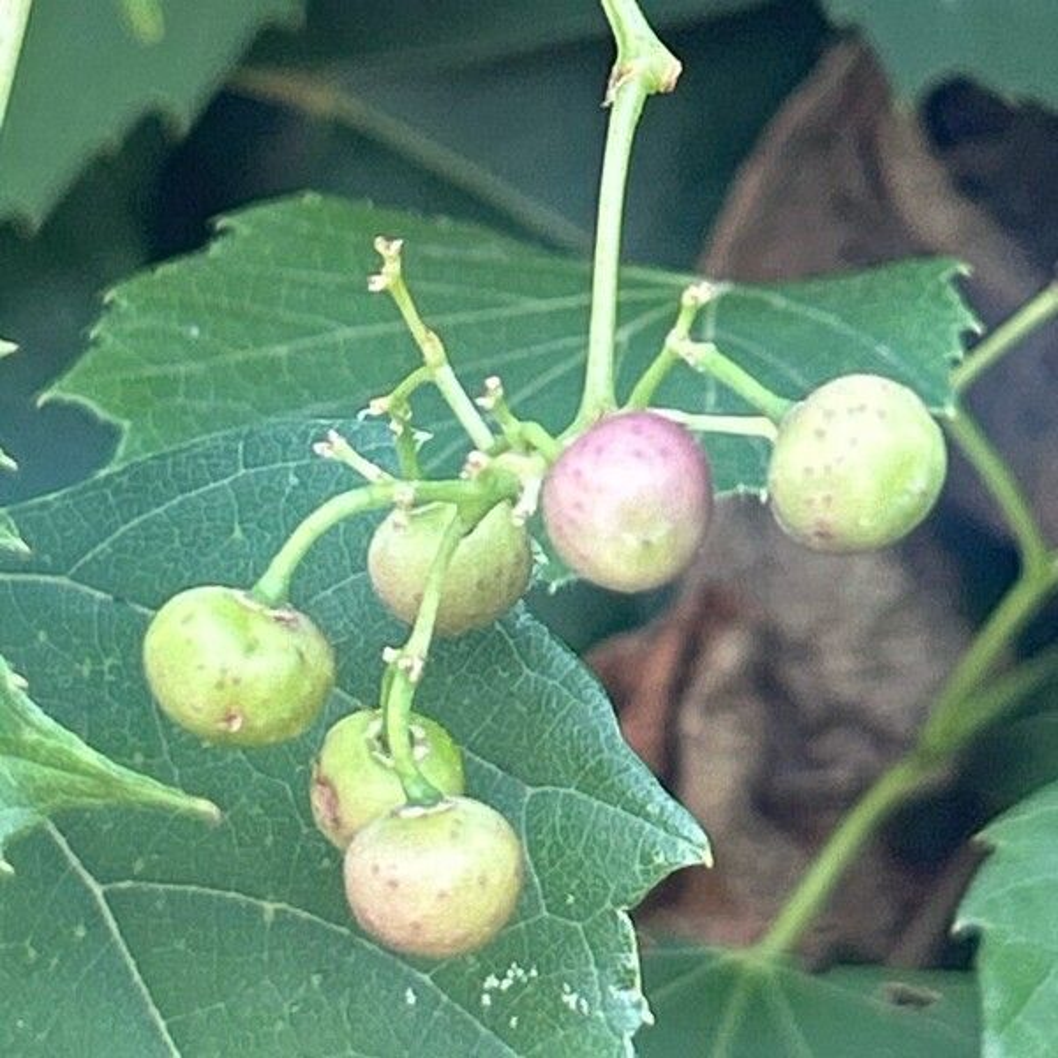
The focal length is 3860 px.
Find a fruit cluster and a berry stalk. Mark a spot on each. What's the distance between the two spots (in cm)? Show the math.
Fruit cluster: at (482, 573), depth ≈ 15.9 cm
Berry stalk: at (413, 670), depth ≈ 15.3 cm
Offset across the image ≈ 0.5 cm
Depth offset = 15.9 - 15.3 = 0.6 cm
Total distance = sqrt(offset across the image^2 + depth offset^2) = sqrt(0.5^2 + 0.6^2) = 0.8 cm
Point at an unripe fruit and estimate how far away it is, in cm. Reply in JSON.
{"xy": [237, 667], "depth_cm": 15.1}
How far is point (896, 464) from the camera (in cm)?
15.3
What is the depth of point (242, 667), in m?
0.15
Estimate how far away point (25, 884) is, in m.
0.18
